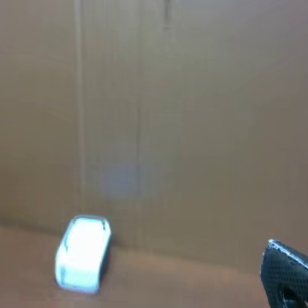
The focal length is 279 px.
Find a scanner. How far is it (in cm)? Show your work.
Position in the image: (84, 253)
Endpoints: (75, 290), (89, 216)
Size in the image = sqrt((89 - 75)^2 + (290 - 216)^2) = 75 px
Actual size ≈ 15.8 cm
Depth = focal length * actual size / size in the image = 279 * 15.8 / 75 = 58.8 cm
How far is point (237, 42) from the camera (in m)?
0.500
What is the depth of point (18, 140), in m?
0.717
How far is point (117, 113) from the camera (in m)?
0.610
